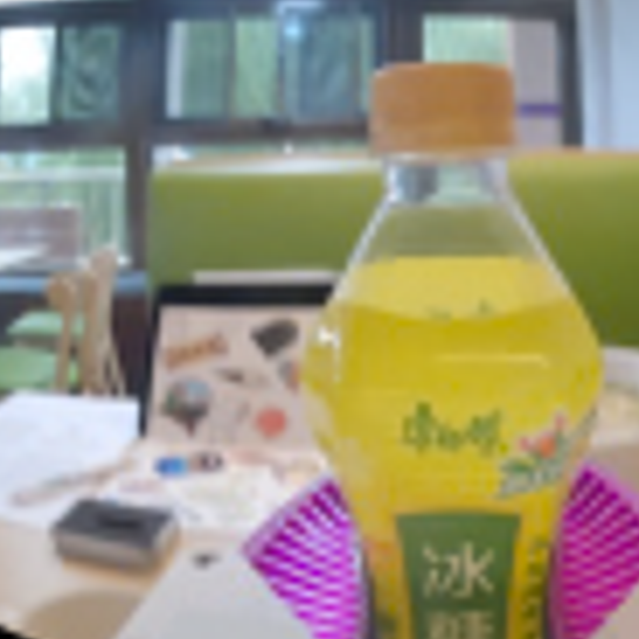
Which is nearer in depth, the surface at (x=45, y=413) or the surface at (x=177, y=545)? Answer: the surface at (x=177, y=545)
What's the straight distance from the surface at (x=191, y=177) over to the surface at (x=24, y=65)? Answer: 227 cm
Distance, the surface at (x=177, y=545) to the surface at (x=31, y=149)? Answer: 299 cm
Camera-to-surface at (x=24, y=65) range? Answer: 272 cm
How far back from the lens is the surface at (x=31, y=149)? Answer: 283 cm
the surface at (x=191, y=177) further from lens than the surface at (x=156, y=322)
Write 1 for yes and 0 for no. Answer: 1
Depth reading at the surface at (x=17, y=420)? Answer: 60 cm
